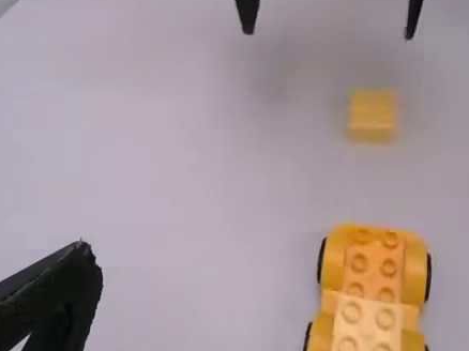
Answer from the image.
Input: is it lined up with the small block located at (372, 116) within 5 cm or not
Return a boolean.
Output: false
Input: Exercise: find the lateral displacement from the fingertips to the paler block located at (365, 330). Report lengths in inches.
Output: Close to 1.3 in right.
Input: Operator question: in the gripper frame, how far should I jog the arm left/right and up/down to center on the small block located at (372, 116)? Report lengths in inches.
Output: Shift 2.1 in right and 2.4 in down.
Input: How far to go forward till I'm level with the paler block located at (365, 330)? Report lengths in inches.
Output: 2.4 in forward.
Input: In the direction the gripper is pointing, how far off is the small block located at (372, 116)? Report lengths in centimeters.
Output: The small block located at (372, 116): 20.2 cm.
